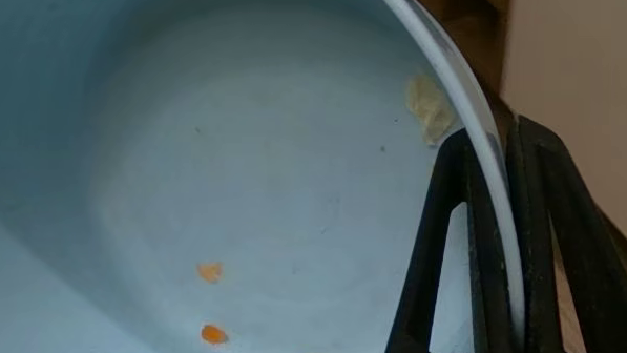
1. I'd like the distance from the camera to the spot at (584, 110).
approximately 31.2 in
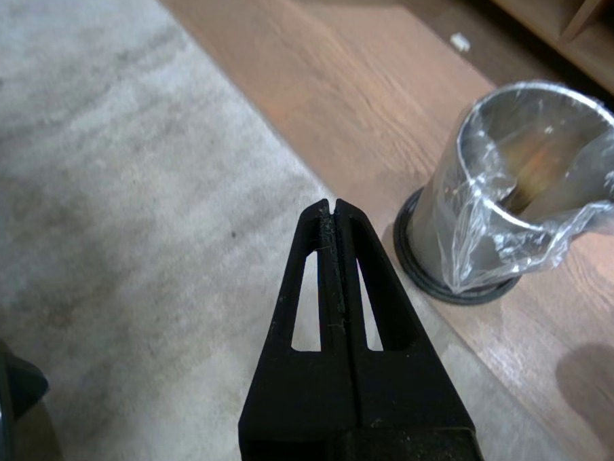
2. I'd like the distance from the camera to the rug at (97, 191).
approximately 33.1 in
